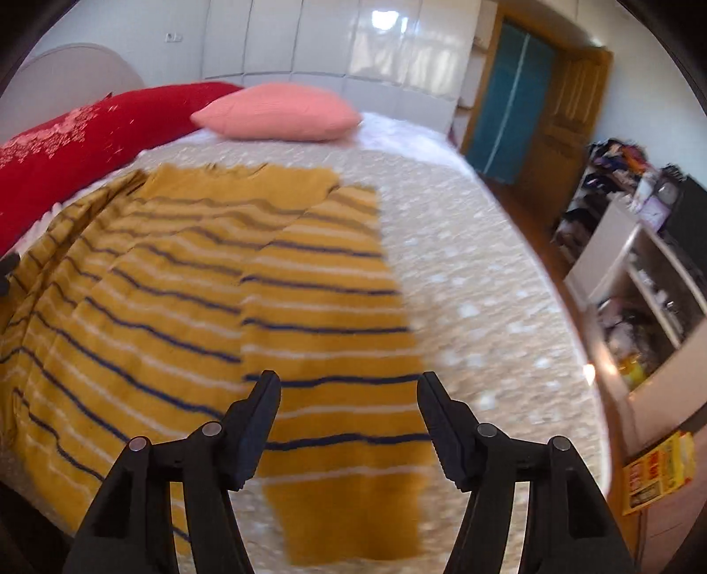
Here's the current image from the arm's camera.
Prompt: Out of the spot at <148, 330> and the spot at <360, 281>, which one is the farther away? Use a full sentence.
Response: Between the spot at <148, 330> and the spot at <360, 281>, the object deeper in the scene is the spot at <360, 281>.

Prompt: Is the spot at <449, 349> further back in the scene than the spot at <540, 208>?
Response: no

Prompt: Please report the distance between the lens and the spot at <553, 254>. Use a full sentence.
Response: The camera sees the spot at <553, 254> at a depth of 184.0 centimeters.

